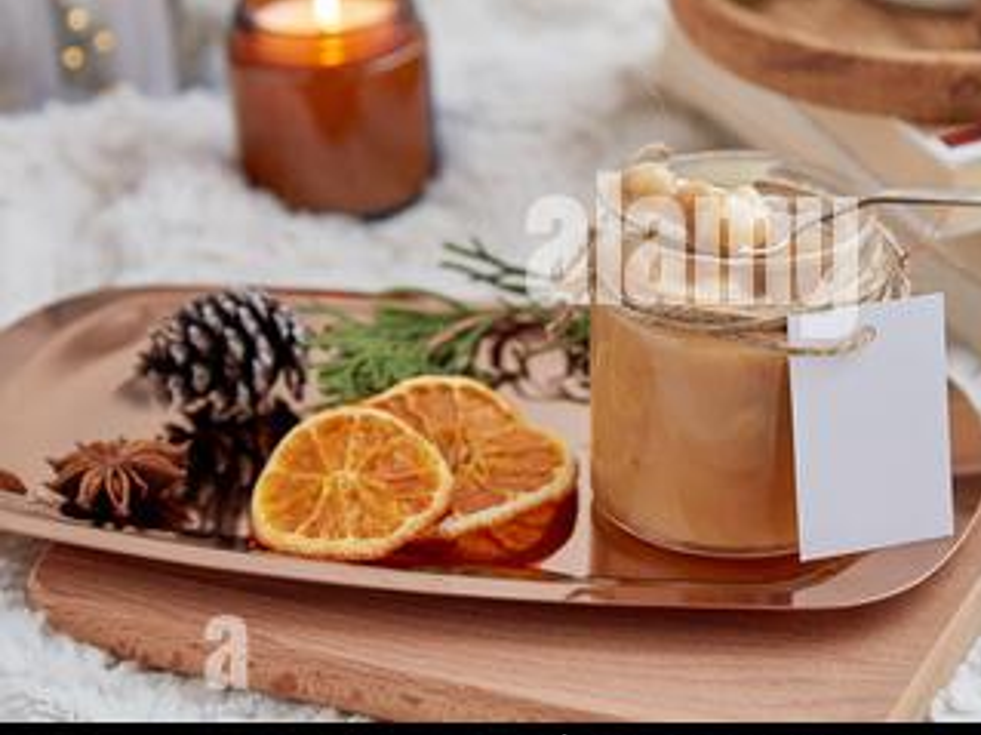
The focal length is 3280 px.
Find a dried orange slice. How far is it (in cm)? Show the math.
Location: (487, 465)
Opposite edges: (422, 379), (545, 539)
Span in the image = sqrt((545 - 422)^2 + (539 - 379)^2) = 202 px
True span: about 5.2 cm
Distance = focal length * true span / span in the image = 3280 * 5.2 / 202 = 84.4 cm
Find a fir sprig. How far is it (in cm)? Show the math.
Location: (453, 336)
Opposite edges: (318, 352), (585, 318)
Span in the image = sqrt((585 - 318)^2 + (352 - 318)^2) = 269 px
True span: about 7.5 cm
Distance = focal length * true span / span in the image = 3280 * 7.5 / 269 = 91.4 cm
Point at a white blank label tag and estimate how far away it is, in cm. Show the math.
Location: (871, 429)
Opposite edges: (862, 548), (884, 302)
Span in the image = sqrt((884 - 862)^2 + (548 - 302)^2) = 247 px
True span: about 6.1 cm
Distance = focal length * true span / span in the image = 3280 * 6.1 / 247 = 81.0 cm
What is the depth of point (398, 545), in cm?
81.7
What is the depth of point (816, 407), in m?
0.802
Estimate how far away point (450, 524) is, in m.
0.824
